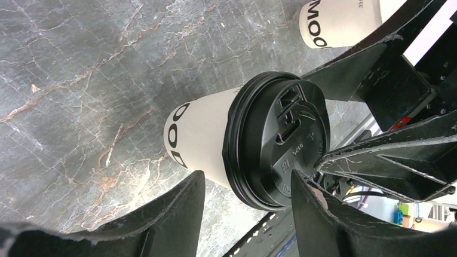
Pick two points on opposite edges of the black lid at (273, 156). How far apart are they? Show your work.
Physical size ≈ 8.4 cm
Edge pixels: (265, 209), (288, 74)
Size in pixels = √((288 − 265)² + (209 − 74)²) = 137 px
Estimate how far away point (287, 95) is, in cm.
14.8
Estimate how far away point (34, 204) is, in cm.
16.5
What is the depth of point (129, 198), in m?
0.208
